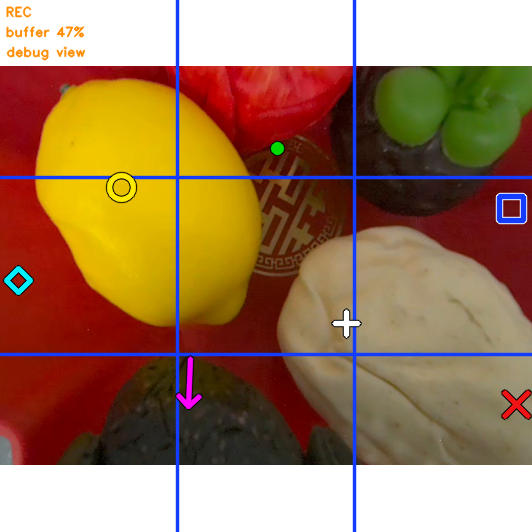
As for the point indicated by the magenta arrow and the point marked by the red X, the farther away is the point marked by the red X.
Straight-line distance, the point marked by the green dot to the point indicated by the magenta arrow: 12.0 centimetres.
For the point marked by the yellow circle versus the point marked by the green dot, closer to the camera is the point marked by the yellow circle.
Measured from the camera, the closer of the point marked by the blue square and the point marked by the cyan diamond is the point marked by the cyan diamond.
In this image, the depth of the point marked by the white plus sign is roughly 11.8 centimetres.
